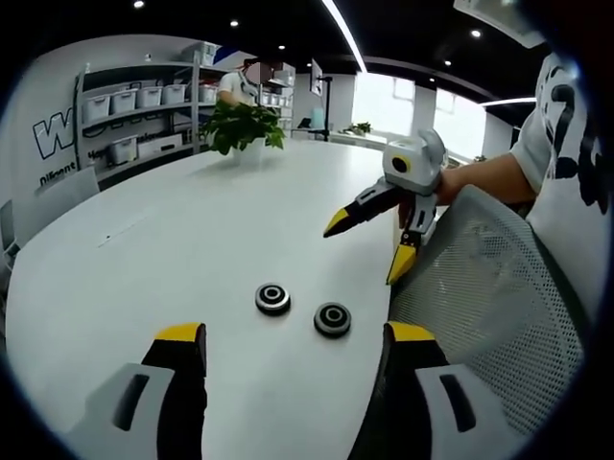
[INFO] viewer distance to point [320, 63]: 4.06 m
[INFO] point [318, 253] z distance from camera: 0.34 m
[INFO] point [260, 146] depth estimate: 0.82 m
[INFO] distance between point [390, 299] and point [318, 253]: 0.15 m
